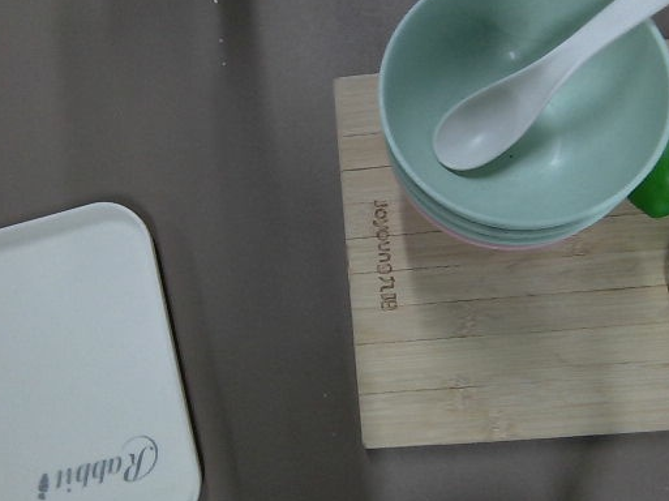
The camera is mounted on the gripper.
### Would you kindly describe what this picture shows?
A stack of bowls with a white spoon in the top one sits on a light wooden board, with a white tray to the left on a dark grey-brown surface.

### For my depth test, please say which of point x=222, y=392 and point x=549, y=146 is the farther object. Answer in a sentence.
Point x=222, y=392 is the more distant one.

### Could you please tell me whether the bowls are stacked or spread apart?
Stacked

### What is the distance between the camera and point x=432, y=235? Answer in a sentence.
Point x=432, y=235 sits about 0.37 meters away.

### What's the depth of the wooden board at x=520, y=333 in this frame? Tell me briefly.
Maybe 0.36 meters.

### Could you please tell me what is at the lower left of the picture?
A white tray with rounded corners

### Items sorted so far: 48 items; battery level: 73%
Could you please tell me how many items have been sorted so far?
So far, 48 items have been sorted.

